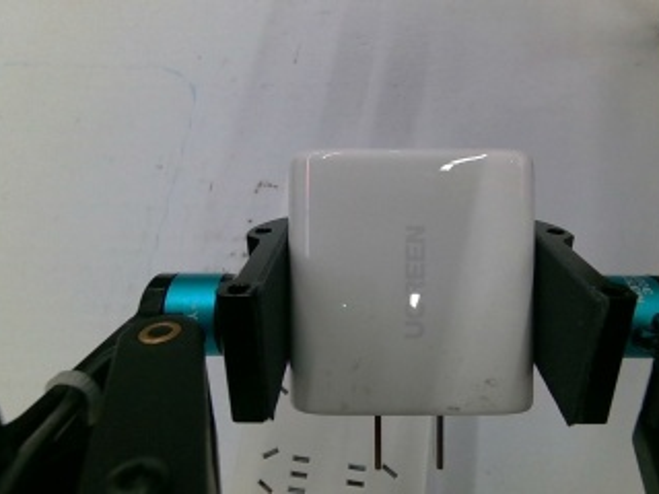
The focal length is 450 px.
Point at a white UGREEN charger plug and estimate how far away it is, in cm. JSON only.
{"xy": [410, 221], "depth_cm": 7.4}
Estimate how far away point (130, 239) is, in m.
0.268
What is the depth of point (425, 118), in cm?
27.7
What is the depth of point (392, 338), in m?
0.074
